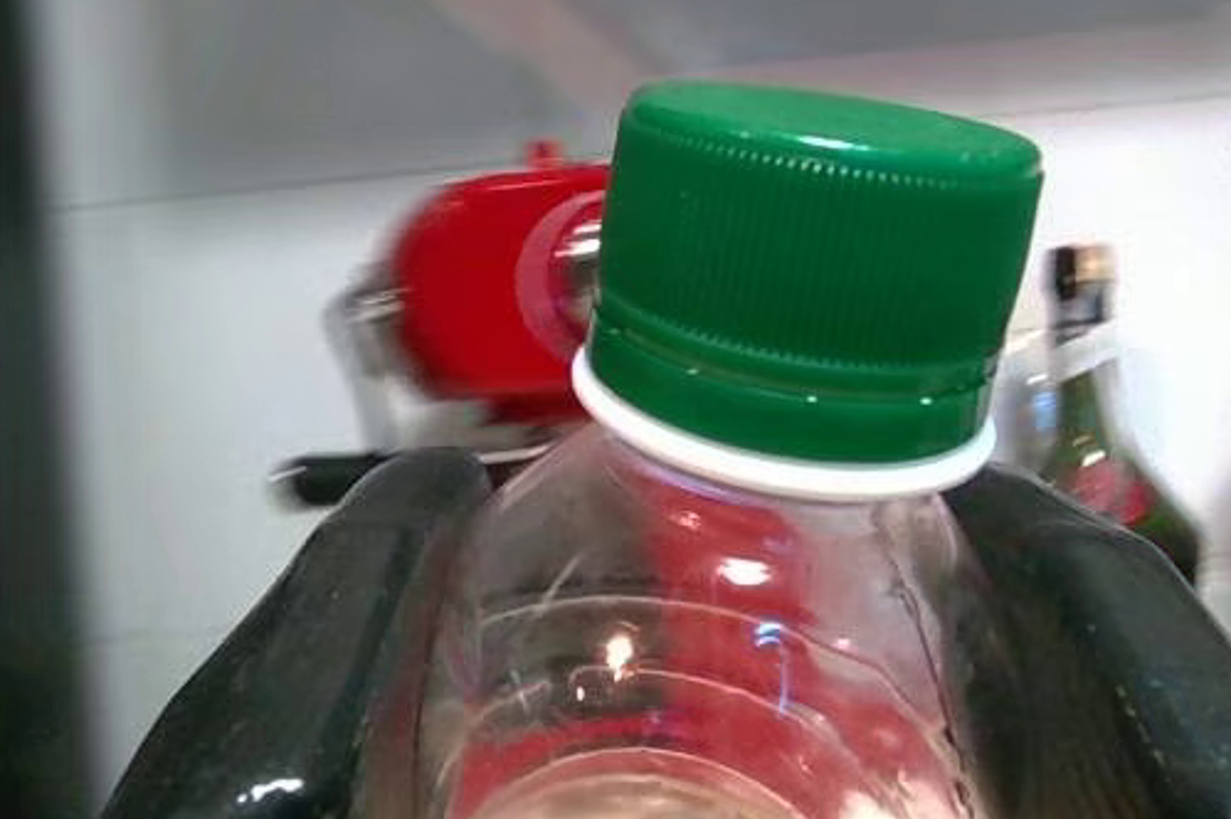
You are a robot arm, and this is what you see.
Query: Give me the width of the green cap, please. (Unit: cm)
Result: 3 cm
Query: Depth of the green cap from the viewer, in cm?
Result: 6 cm
